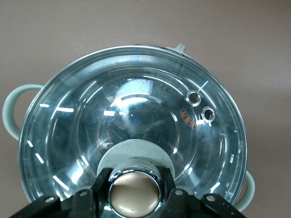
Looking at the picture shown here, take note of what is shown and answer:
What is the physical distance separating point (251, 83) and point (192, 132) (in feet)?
0.679

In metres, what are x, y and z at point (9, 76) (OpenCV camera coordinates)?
(-0.236, -0.059, 0.300)

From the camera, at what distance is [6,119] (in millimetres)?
192

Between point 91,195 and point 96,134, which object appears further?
point 96,134

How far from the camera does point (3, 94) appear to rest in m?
0.304

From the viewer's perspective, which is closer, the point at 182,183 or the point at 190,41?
the point at 182,183

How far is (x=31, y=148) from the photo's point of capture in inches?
7.28

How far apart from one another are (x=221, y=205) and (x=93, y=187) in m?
0.085

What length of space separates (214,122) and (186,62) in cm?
7.2

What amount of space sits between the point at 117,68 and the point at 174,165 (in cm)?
12.2

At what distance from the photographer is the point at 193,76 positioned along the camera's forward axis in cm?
18.0

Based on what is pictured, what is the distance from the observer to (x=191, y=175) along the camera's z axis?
200mm

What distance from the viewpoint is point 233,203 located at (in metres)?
0.187

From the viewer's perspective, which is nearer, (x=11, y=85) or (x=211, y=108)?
(x=211, y=108)

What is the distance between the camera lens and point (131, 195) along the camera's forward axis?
133mm

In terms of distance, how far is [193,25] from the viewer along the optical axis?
30.5 cm

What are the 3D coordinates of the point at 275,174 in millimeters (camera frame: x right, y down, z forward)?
(262, 130, 356)
